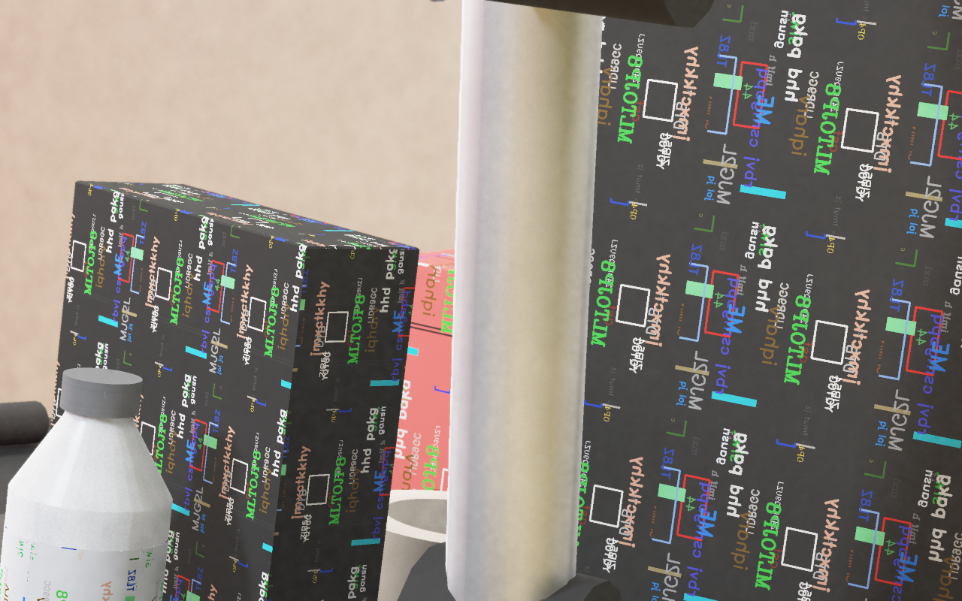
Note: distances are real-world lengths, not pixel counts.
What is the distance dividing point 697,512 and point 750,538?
24 mm

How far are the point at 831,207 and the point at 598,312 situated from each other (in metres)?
0.107

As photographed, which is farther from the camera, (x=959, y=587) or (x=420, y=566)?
(x=959, y=587)

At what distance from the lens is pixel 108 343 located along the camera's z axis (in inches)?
42.08

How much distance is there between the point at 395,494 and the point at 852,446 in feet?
1.151

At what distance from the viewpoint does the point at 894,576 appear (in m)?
0.984

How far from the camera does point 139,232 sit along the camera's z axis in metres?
1.051

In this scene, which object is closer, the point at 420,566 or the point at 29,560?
the point at 420,566

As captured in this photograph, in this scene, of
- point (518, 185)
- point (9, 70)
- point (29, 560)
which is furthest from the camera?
point (9, 70)

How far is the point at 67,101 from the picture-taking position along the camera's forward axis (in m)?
4.261

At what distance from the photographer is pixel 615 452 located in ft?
3.380

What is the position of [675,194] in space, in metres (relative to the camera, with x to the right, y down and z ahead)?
(0.077, -0.042, 1.011)

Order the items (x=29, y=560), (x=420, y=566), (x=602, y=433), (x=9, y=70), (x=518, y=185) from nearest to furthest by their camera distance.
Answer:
1. (x=518, y=185)
2. (x=420, y=566)
3. (x=29, y=560)
4. (x=602, y=433)
5. (x=9, y=70)

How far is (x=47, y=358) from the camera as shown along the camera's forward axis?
4317mm

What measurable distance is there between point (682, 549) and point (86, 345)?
268 millimetres

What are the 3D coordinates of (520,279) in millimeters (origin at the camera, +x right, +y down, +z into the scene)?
(13, -7, 811)

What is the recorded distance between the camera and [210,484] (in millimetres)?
1015

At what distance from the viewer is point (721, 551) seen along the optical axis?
1.014m

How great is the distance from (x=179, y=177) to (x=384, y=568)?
117.61 inches

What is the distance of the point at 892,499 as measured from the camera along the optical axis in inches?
38.65

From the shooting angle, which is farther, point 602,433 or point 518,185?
point 602,433

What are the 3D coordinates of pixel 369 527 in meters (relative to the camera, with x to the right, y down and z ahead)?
(-0.044, 0.090, 1.015)

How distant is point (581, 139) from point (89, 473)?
256 mm
